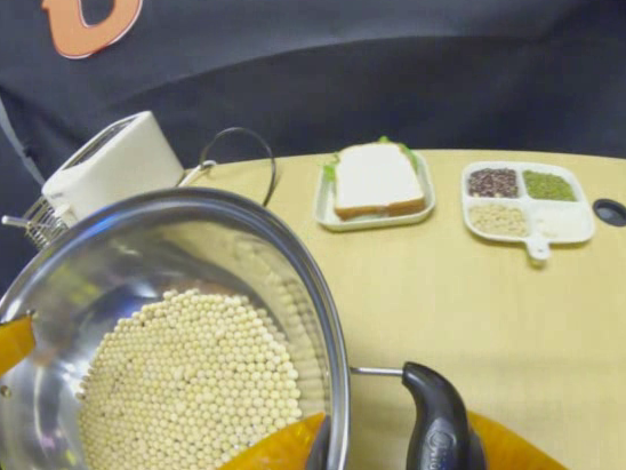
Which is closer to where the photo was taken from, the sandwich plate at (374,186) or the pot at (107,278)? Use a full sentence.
Of the sandwich plate at (374,186) and the pot at (107,278), the lower depth value goes to the pot.

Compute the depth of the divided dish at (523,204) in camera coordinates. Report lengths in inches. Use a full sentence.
The divided dish at (523,204) has a depth from the camera of 15.2 in.

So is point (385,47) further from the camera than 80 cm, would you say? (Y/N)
N

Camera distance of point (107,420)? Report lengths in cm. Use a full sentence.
Point (107,420) has a depth from the camera of 19.4 cm.

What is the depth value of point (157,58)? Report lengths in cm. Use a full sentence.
Looking through the camera, point (157,58) is about 60.6 cm away.

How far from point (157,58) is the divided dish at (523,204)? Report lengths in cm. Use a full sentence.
Going straight from the divided dish at (523,204) to point (157,58) covers 70.6 cm.

